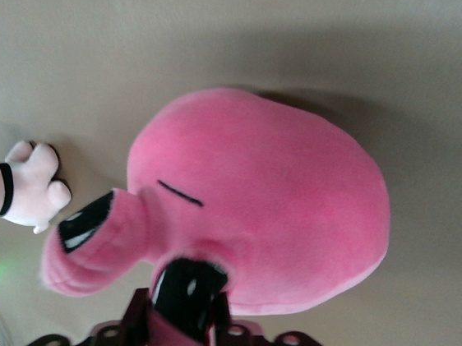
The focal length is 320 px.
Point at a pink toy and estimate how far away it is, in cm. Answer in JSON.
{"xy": [252, 200], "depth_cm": 16.1}
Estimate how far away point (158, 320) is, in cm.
13.7
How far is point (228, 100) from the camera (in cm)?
19.6
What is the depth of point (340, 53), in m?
0.230
